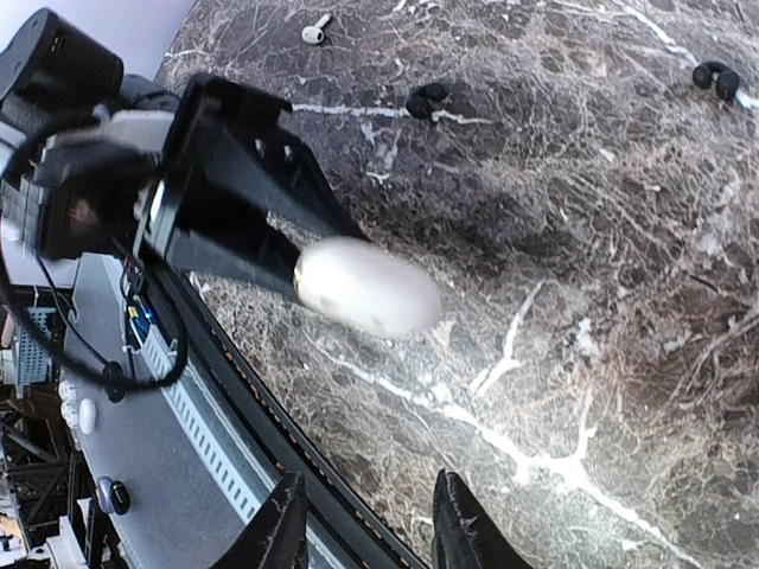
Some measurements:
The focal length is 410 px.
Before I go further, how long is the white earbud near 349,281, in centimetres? 5.4 centimetres
